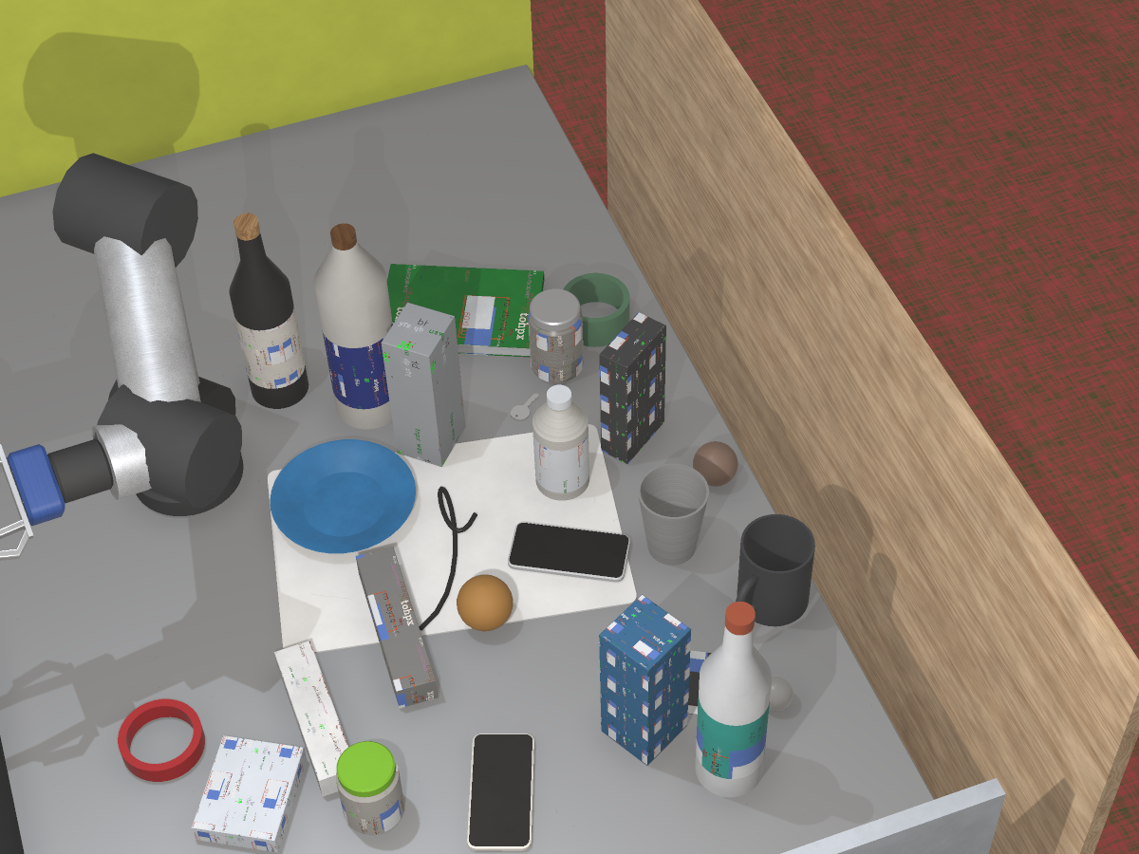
Operator: How far is the cup located at (672, 510) located from the bottle located at (733, 709)?
[A] 0.26 metres [B] 0.41 metres [C] 0.64 metres
Robot: [B]
Operator: Which sits closer to the camera, the jar located at (555, 336) or the box located at (250, 793), in this frame?
[A] the jar [B] the box
Robot: [B]
Operator: Depth check: which is nearer the camera, the bottle located at (733, 709) or the cup located at (672, 510)?
[A] the bottle [B] the cup
Robot: [A]
Operator: How far is the spot at pixel (350, 474) from me, looking through this camera?
[A] 1.15 metres [B] 2.47 metres
Robot: [B]
Operator: Of the two, the spot at pixel (252, 379) and the spot at pixel (286, 765), which one is farther back?
[A] the spot at pixel (286, 765) [B] the spot at pixel (252, 379)
Robot: [B]
Operator: From the camera, how far is the spot at pixel (275, 197)?
[A] 5.31 metres [B] 1.49 metres [C] 10.01 metres [D] 2.82 metres
Robot: [D]
Operator: I want to know how far the spot at pixel (198, 338) is from the camera.
[A] 1.57 metres [B] 2.64 metres
Robot: [B]
